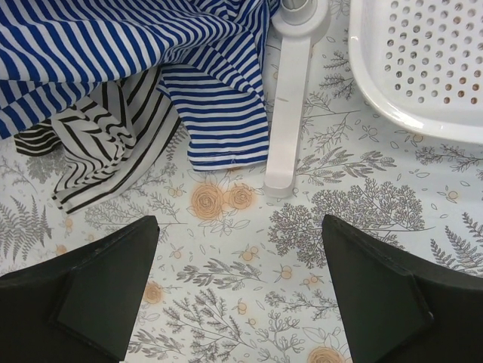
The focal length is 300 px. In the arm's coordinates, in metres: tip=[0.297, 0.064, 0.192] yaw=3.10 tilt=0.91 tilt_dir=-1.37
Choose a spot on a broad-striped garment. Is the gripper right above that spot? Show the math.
Broad-striped garment: at (64, 47)
Going straight down, the gripper lands at: (290, 202)
Offset right in the picture: about -0.112 m
Offset up in the picture: about 0.103 m
Picture right, in the arm's axes = (cos(yaw), sin(yaw)) = (cos(3.10), sin(3.10)) = (-0.999, 0.042)
Picture up, in the arm's axes = (-sin(yaw), cos(yaw)) = (-0.042, -0.999)
Move = offset right * picture right + offset up * picture up = -0.112 * (-0.999, 0.042) + 0.103 * (-0.042, -0.999) = (0.108, -0.108) m
New position = tip + move = (0.297, 0.064) + (0.108, -0.108) = (0.405, -0.044) m
Distance to move = sqrt(0.108^2 + (-0.108)^2) = 0.153 m
Lined up (within 0.02 m)? 0.153 >= 0.02, so no
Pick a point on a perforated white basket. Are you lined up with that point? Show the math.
Perforated white basket: at (416, 49)
Going straight down, the gripper lands at: (290, 202)
Offset right in the picture: about 0.121 m
Offset up in the picture: about 0.147 m
Picture right, in the arm's axes = (cos(yaw), sin(yaw)) = (cos(3.10), sin(3.10)) = (-0.999, 0.042)
Picture up, in the arm's axes = (-sin(yaw), cos(yaw)) = (-0.042, -0.999)
Move = offset right * picture right + offset up * picture up = 0.121 * (-0.999, 0.042) + 0.147 * (-0.042, -0.999) = (-0.127, -0.142) m
New position = tip + move = (0.297, 0.064) + (-0.127, -0.142) = (0.170, -0.078) m
Distance to move = sqrt((-0.127)^2 + (-0.142)^2) = 0.191 m
Lined up (within 0.02 m)? 0.191 >= 0.02, so no
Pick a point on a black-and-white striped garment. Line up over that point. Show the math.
Black-and-white striped garment: at (115, 132)
Going straight down, the gripper lands at: (290, 202)
Offset right in the picture: about -0.178 m
Offset up in the picture: about 0.075 m
Picture right, in the arm's axes = (cos(yaw), sin(yaw)) = (cos(3.10), sin(3.10)) = (-0.999, 0.042)
Picture up, in the arm's axes = (-sin(yaw), cos(yaw)) = (-0.042, -0.999)
Move = offset right * picture right + offset up * picture up = -0.178 * (-0.999, 0.042) + 0.075 * (-0.042, -0.999) = (0.175, -0.082) m
New position = tip + move = (0.297, 0.064) + (0.175, -0.082) = (0.472, -0.018) m
Distance to move = sqrt(0.175^2 + (-0.082)^2) = 0.193 m
Already lined up (within 0.02 m)? 0.193 >= 0.02, so no
